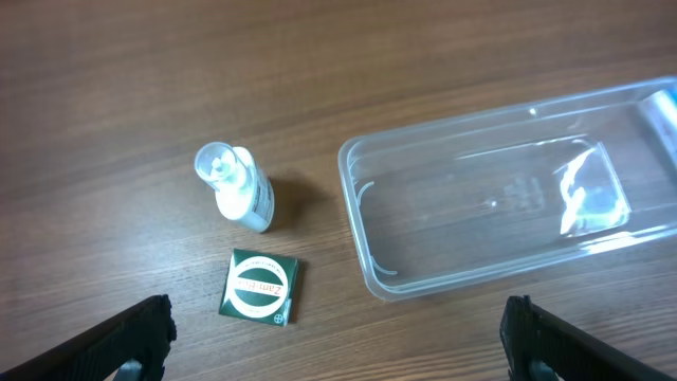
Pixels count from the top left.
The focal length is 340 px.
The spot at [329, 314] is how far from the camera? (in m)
0.340 metres
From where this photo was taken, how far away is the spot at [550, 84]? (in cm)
40.3 centimetres
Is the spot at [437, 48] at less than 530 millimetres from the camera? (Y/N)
Y
